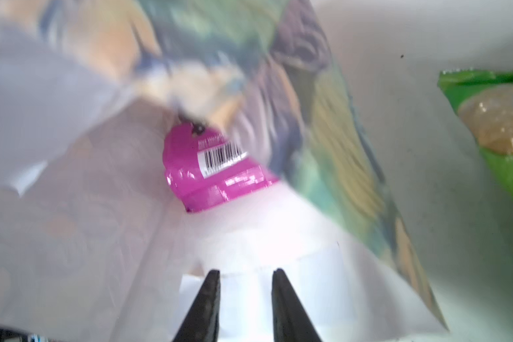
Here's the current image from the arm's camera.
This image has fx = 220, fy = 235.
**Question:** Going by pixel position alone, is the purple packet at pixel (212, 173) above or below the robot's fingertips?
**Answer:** In the picture, the purple packet at pixel (212, 173) is above the robot's fingertips.

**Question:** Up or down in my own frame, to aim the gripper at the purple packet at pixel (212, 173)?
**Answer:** The gripper should go down.

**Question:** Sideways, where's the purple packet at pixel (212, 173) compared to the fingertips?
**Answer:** Should be 1.3 in to the left.

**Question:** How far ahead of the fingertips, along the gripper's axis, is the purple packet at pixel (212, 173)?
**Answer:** That'd be 5.0 in.

